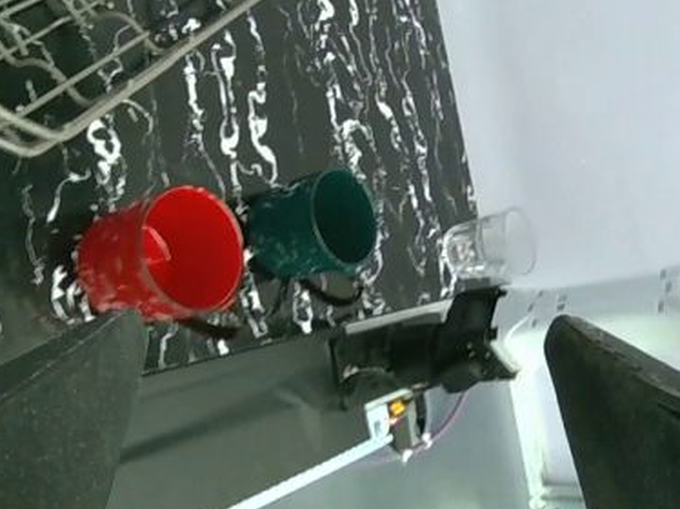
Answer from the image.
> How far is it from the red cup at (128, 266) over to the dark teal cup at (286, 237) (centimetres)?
about 17.4 cm
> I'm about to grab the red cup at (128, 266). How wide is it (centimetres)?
about 11.3 cm
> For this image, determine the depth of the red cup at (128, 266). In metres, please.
about 0.457 m
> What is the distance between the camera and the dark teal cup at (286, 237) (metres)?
about 0.606 m
